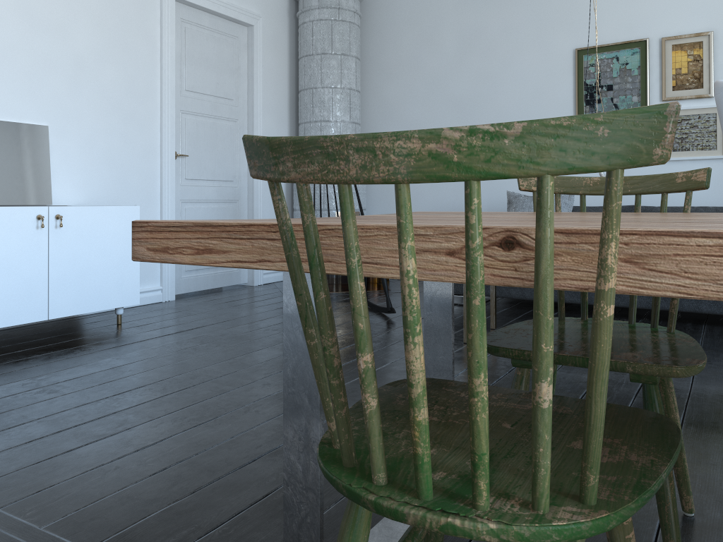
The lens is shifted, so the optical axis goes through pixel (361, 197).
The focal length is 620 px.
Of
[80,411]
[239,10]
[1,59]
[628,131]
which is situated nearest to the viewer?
[628,131]

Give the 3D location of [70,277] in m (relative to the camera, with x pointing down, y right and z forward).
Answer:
(0.45, -1.62, 3.46)

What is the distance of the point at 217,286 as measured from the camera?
5298 millimetres

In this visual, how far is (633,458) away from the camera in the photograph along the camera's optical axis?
28.7 inches

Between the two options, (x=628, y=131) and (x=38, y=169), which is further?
(x=38, y=169)

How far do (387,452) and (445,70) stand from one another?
533cm

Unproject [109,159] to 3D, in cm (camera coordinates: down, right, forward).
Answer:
(-26, -175, 433)

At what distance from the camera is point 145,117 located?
4605 mm

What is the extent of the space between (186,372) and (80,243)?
4.10 feet

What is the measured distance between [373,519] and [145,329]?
2.57 metres

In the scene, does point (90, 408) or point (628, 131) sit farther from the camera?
point (90, 408)

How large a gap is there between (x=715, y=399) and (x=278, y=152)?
2331 mm

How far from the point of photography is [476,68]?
18.5 ft

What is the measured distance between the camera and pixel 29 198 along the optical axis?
3786 mm

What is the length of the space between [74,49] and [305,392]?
375cm

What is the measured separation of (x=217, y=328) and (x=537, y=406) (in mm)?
3338

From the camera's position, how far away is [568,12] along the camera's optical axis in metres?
5.24

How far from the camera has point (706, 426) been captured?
2056 mm

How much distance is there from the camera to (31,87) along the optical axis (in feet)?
12.6

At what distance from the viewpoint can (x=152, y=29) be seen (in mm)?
4659

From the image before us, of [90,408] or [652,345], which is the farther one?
[90,408]

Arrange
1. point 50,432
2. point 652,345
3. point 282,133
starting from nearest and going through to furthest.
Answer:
point 652,345
point 50,432
point 282,133

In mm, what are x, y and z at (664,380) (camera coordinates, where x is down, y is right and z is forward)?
(421, 697, 1428)
